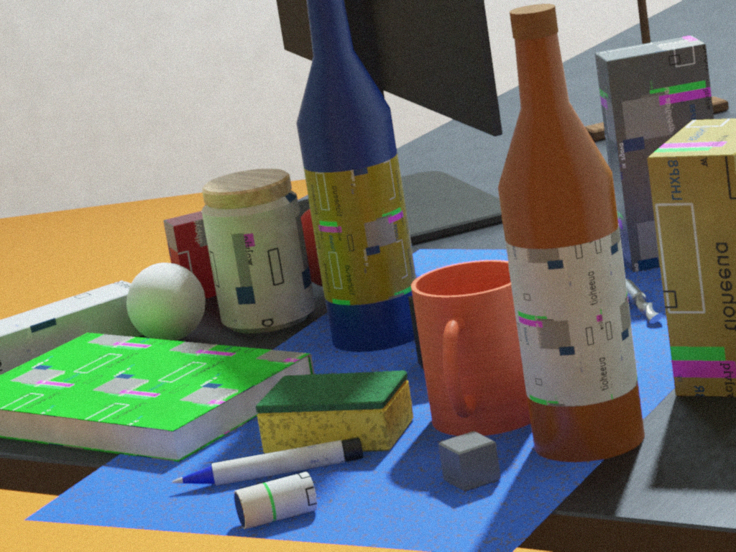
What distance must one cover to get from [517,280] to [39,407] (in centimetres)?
42.5

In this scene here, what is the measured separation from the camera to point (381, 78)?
2.089m

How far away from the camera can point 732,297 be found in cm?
152.0

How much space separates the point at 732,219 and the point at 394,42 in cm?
60.5

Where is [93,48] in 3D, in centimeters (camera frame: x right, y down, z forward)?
(-64.1, -53.2, 514.4)

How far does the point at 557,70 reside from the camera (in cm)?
142.3

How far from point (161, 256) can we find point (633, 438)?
10.846ft

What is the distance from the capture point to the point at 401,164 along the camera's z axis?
7.741 feet

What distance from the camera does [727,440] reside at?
57.89 inches

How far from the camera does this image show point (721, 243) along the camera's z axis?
1.511m

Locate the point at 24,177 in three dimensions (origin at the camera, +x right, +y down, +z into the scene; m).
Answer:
(-0.819, -0.234, 5.250)

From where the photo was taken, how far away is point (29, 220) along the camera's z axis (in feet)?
17.132

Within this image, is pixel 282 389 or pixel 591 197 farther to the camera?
pixel 282 389

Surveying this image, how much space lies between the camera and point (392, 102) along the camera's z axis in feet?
16.813

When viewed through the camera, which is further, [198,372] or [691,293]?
[198,372]

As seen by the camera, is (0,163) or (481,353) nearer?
(481,353)

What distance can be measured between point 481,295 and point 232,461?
20.8cm

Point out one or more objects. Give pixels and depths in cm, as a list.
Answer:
- sponge [336, 410]: 154.7 cm
